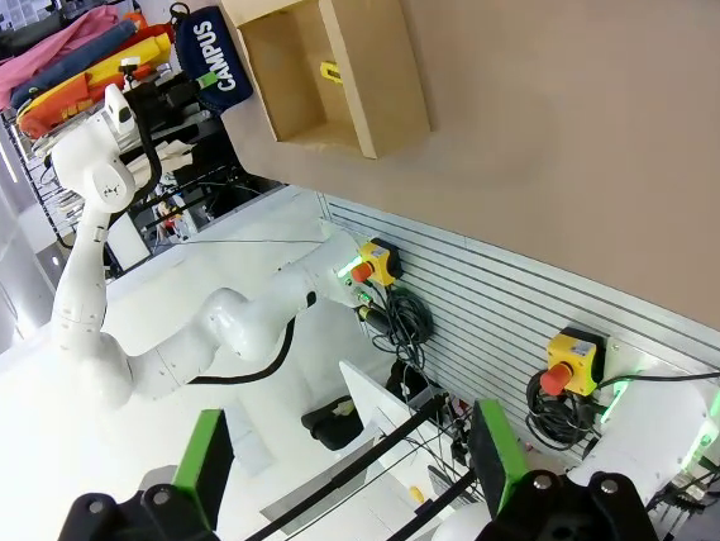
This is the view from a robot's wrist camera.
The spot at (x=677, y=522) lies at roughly 60.2 centimeters from the camera.
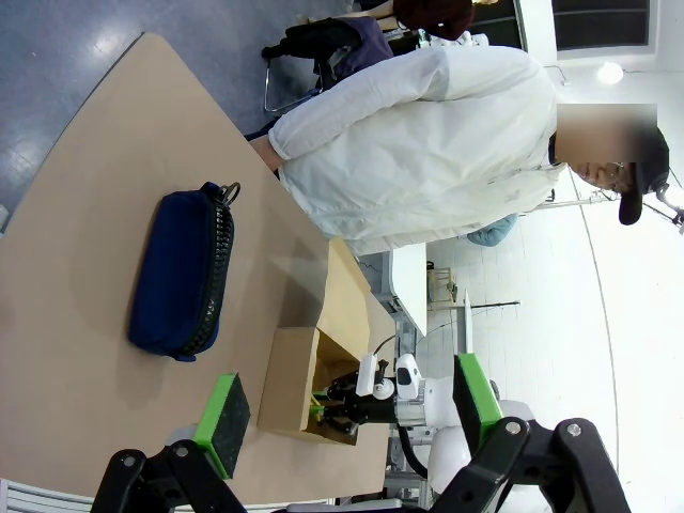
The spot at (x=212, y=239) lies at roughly 42.9 centimeters from the camera.
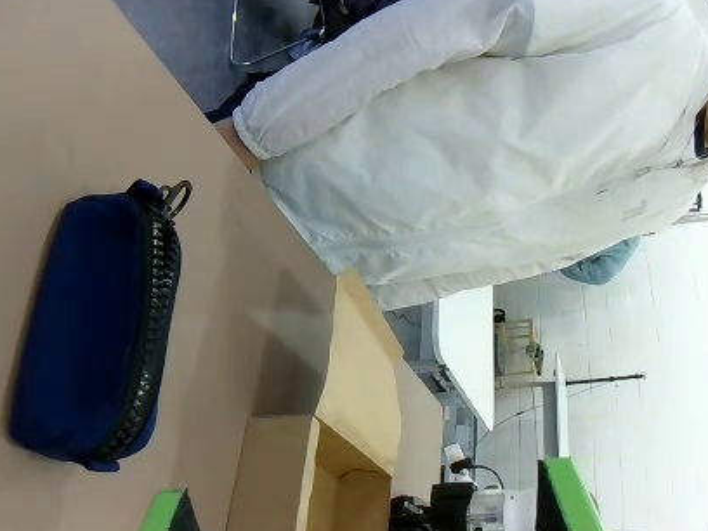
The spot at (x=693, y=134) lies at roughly 79.1 centimeters from the camera.
